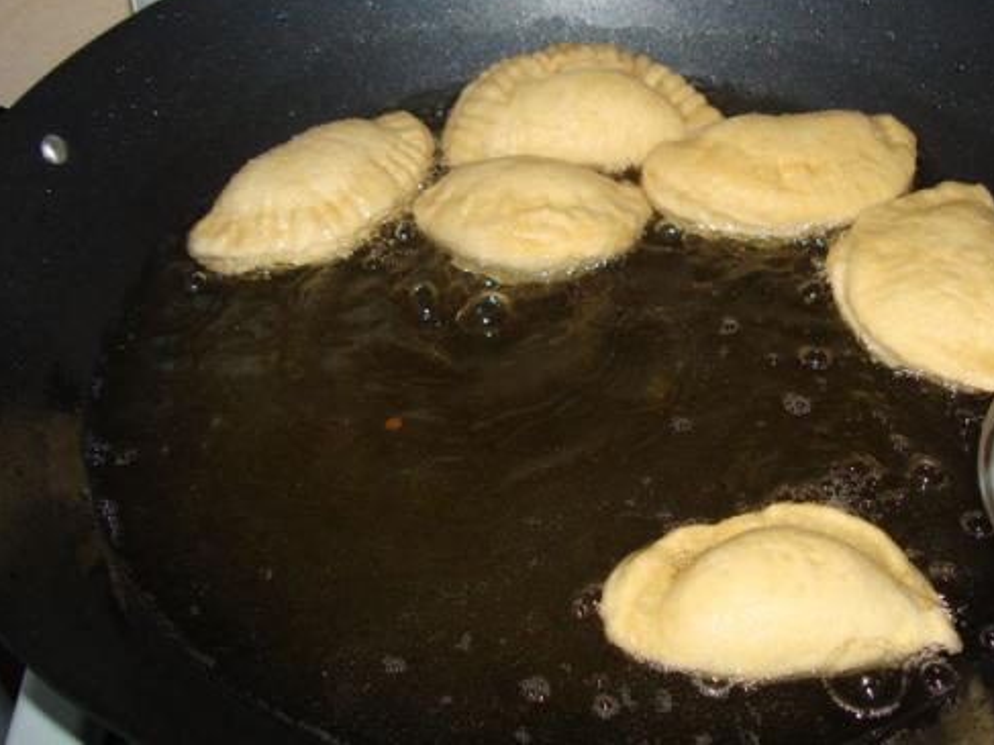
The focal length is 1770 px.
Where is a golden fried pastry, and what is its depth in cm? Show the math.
Pixel: (776, 597)
Edge pixels: (601, 601), (939, 601)
Span in pixels = 939 − 601 = 338 px
Physical span ≈ 9.6 cm
Distance from the camera = focal length × physical span ÷ span in pixels = 1770 × 9.6 ÷ 338 = 50.3 cm
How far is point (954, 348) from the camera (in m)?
0.57
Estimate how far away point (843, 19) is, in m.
0.68
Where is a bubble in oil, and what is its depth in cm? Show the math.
Pixel: (868, 692)
Edge pixels: (829, 697), (907, 690)
Span in pixels = √((907 − 829)² + (697 − 690)²) = 78 px
Physical span ≈ 2.2 cm
Distance from the camera = focal length × physical span ÷ span in pixels = 1770 × 2.2 ÷ 78 = 49.9 cm
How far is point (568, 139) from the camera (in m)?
0.66
